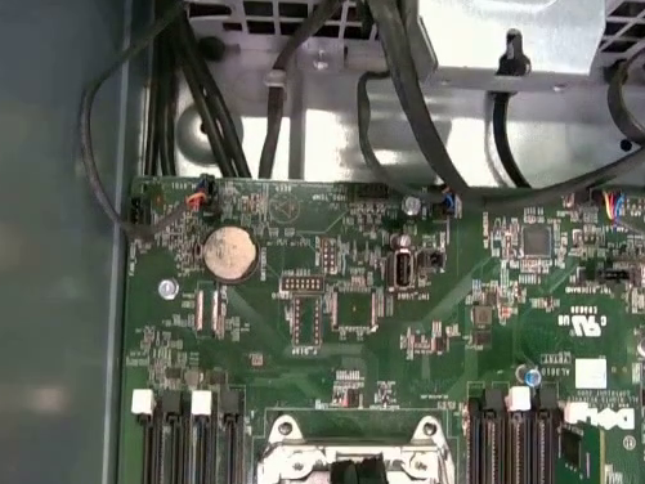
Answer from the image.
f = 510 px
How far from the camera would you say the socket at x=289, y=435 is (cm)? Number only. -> 19.3
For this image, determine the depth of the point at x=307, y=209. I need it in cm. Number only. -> 20.5
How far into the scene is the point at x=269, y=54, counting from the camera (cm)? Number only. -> 22.9
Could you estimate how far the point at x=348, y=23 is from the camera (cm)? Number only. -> 20.9
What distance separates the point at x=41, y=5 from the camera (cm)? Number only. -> 14.1
